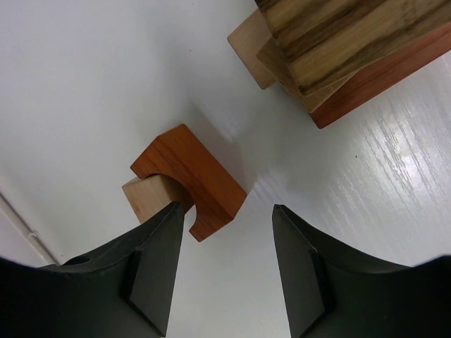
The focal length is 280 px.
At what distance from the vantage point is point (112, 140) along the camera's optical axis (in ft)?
0.63

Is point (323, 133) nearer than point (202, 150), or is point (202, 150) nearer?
point (323, 133)

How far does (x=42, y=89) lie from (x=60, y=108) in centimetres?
1.8

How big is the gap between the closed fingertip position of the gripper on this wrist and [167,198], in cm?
3.4

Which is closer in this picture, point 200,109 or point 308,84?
point 308,84

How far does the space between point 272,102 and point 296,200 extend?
59 mm

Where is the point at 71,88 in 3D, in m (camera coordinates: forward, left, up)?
(0.186, 0.108, 0.057)

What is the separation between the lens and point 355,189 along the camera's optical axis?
150 millimetres

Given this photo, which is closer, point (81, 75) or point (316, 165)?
point (316, 165)

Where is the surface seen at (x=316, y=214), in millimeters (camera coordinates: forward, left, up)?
(163, -50, -25)

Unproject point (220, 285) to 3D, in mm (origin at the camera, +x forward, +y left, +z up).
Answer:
(211, 7, -87)

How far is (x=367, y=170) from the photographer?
0.14 m

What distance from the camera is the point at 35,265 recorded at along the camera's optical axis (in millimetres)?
279

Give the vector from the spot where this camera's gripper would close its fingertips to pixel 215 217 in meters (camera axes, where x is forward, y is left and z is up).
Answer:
(0.003, 0.006, -0.003)

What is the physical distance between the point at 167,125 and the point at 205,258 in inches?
4.00

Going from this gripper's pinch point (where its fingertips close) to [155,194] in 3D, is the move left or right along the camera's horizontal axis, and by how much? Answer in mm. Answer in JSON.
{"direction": "left", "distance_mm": 40}

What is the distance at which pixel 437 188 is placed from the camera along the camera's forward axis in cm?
13.7

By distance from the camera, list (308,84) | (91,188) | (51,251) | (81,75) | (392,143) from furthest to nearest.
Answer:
(51,251) → (91,188) → (81,75) → (392,143) → (308,84)

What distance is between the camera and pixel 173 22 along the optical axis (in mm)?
147

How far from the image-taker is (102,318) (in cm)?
6.1

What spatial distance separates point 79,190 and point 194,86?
136mm

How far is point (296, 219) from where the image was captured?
11.8 cm

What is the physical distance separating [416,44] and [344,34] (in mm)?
66

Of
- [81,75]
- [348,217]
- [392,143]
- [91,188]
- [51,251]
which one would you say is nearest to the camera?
[392,143]

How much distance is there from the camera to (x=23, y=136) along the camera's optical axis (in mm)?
219

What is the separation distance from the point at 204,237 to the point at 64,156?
0.14 m

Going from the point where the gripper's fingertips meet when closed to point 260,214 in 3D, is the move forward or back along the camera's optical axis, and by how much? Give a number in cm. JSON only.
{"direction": "forward", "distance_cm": 2.7}
